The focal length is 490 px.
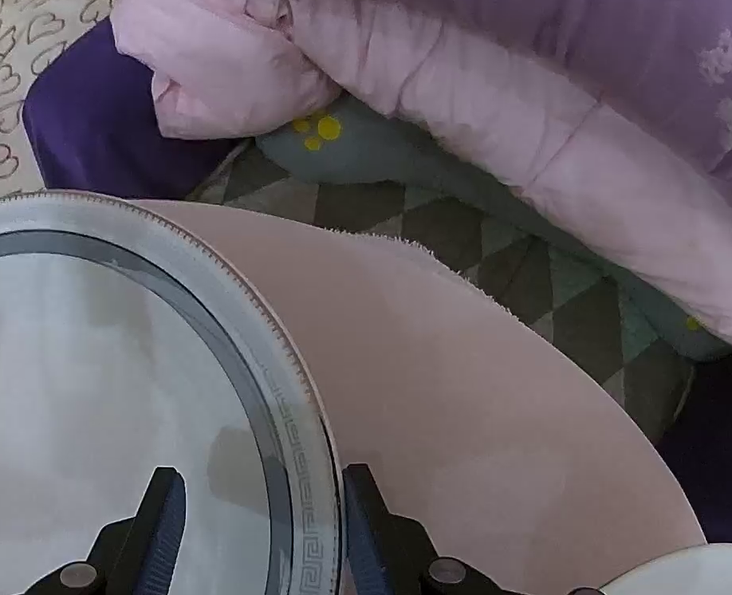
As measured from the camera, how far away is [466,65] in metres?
0.345

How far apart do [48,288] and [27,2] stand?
111.0 cm

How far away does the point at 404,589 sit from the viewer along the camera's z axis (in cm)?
7.2

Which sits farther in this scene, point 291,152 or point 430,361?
point 291,152

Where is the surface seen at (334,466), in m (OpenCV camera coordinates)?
(-0.007, 0.040, 0.111)

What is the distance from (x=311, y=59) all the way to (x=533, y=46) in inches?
7.81

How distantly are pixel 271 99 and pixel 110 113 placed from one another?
14.5 cm

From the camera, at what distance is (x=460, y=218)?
55.9cm

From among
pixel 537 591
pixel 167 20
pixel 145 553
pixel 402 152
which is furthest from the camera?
pixel 402 152

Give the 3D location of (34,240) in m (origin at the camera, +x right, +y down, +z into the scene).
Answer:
(-0.100, -0.021, 0.126)

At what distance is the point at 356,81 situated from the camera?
37.9cm

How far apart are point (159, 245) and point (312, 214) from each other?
41.9 cm

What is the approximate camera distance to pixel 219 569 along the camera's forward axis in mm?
112

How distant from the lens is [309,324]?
15.1 centimetres

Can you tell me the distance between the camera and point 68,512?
0.386 ft

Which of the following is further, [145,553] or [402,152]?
[402,152]

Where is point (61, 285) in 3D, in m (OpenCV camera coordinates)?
(-0.091, -0.006, 0.128)

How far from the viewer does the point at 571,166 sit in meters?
0.353

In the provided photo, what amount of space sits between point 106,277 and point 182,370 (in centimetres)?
3.6

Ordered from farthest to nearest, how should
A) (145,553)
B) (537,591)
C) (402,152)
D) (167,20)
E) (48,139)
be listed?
(402,152) > (48,139) > (167,20) > (537,591) > (145,553)

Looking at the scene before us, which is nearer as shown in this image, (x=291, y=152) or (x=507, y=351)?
(x=507, y=351)

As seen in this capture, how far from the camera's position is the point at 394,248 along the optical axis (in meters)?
0.169

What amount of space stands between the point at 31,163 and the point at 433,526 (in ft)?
2.679
